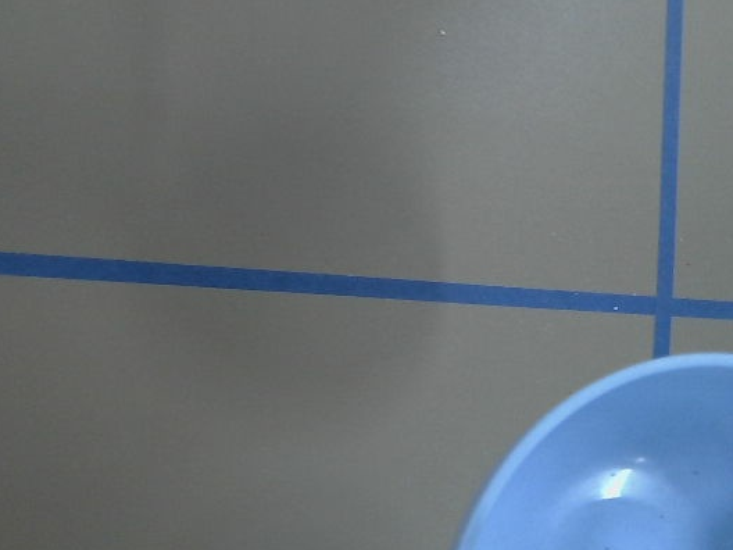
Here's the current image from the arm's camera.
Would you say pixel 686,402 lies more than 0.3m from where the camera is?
Nope
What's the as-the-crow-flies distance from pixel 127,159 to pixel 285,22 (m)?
About 0.096m
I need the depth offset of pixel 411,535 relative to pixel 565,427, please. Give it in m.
About 0.125m
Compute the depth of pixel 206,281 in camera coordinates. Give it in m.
About 0.295m
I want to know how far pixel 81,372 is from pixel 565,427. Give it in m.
About 0.210m
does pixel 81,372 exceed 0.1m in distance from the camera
Yep
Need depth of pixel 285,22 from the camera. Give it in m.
About 0.303m
